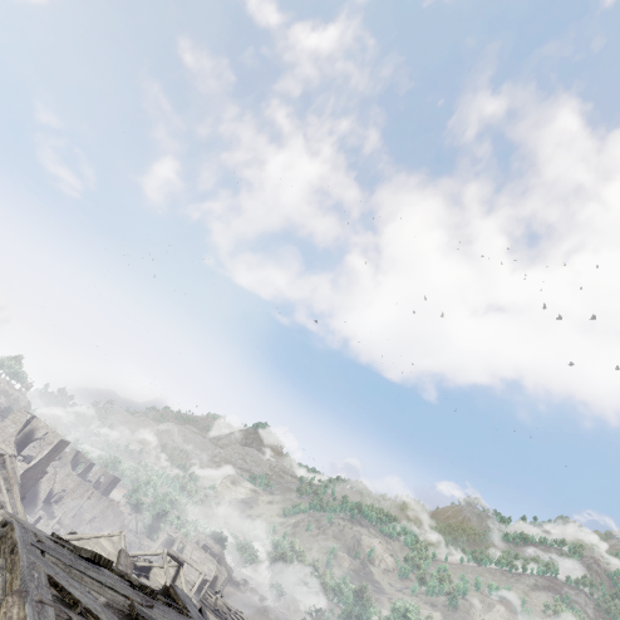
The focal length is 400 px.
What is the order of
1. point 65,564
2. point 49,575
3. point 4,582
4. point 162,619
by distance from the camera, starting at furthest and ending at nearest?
point 162,619
point 65,564
point 49,575
point 4,582

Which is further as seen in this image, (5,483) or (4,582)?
(5,483)

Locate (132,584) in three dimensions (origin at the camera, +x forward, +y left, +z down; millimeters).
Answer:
(8700, 3775, 5749)

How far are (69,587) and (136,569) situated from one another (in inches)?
1881

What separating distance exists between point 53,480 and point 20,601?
82421mm

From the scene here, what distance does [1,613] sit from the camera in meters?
4.62

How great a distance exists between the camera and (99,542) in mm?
33385

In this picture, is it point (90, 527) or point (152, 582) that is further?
point (90, 527)

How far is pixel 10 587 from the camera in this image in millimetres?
5193

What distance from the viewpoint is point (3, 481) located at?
31.9 m

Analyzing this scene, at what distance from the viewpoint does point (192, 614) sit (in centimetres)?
933

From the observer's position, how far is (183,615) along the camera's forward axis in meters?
8.79

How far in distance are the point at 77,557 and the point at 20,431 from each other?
167ft

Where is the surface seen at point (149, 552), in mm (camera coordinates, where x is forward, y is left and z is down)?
(40871, 16036, 23968)

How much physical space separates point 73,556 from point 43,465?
53637mm

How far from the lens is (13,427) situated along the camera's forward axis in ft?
155

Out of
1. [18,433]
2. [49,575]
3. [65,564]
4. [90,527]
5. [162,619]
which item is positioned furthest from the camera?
[90,527]

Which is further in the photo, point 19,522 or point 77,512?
point 77,512

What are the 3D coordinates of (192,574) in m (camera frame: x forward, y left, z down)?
(60.71, 17.43, 38.56)

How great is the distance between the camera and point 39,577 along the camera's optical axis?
5.53 meters

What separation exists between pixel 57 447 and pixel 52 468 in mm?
27817

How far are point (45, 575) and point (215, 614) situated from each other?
61423 mm

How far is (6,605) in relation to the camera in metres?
4.70
